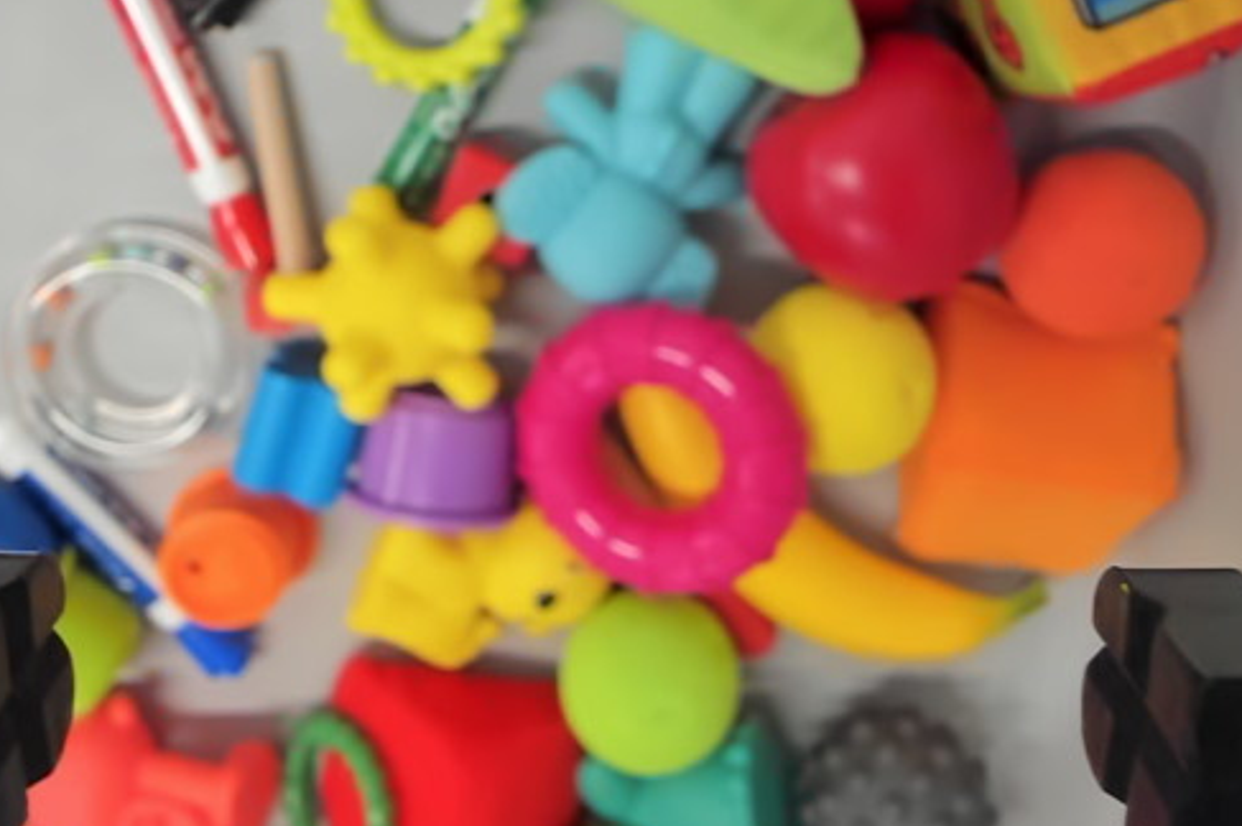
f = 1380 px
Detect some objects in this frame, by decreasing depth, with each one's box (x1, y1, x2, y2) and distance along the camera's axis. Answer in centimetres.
clear ring rattle: [8, 222, 247, 467]; 44.5 cm
yellow toy banana: [734, 512, 1046, 660]; 43.6 cm
purple toy cup: [349, 390, 515, 533]; 41.2 cm
magenta ring toy: [518, 303, 808, 594]; 40.9 cm
red ball: [1000, 148, 1209, 339]; 39.2 cm
red ball: [747, 33, 1018, 301]; 36.9 cm

